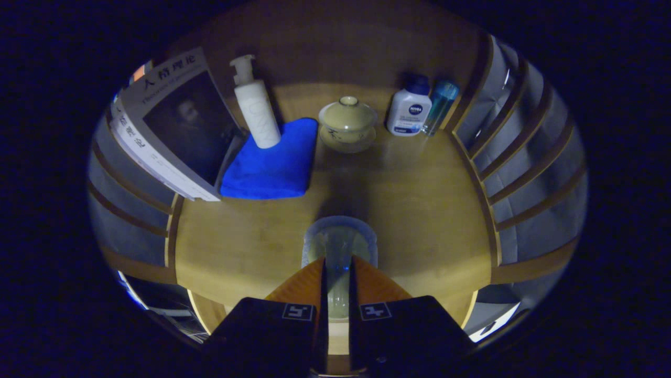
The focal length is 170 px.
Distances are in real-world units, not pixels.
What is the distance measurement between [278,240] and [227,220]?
0.293 ft

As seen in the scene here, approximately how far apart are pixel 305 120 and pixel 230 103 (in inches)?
5.65

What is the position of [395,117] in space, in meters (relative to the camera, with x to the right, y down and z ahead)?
(0.087, -0.132, 0.231)

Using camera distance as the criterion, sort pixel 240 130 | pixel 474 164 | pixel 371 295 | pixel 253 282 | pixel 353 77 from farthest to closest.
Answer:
pixel 240 130
pixel 474 164
pixel 353 77
pixel 253 282
pixel 371 295

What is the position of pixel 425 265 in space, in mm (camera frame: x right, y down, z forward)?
(105, 105, 170)

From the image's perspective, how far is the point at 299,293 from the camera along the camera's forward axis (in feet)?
0.262

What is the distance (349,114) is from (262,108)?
123 millimetres

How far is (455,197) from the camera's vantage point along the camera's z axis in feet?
0.698

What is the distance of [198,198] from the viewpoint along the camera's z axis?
0.215 m

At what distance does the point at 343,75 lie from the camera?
18.4 centimetres

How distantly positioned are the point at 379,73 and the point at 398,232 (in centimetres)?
25.1

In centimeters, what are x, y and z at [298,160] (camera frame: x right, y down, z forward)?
(-5.9, -5.0, 23.1)

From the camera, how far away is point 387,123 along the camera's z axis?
0.268 metres

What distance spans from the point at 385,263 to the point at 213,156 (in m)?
0.291

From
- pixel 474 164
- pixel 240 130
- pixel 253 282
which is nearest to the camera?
pixel 253 282

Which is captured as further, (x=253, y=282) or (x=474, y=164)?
(x=474, y=164)

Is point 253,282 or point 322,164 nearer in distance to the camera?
point 253,282

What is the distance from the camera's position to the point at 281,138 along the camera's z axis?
25.5cm

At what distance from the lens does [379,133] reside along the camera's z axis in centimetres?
27.6

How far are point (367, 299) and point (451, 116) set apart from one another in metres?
0.358

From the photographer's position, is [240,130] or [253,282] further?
[240,130]

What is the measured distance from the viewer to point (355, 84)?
7.83 inches

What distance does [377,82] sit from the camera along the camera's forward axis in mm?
194
